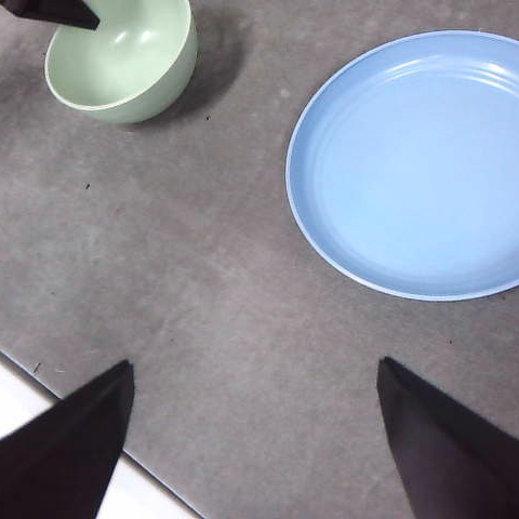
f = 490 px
Splitting the image down the middle, would the left piece hold less or more of the blue plate at (440, 162) than the right piece? Answer: less
Does the blue plate at (440, 162) come after or before the image centre in a right-to-left scan? Answer: before
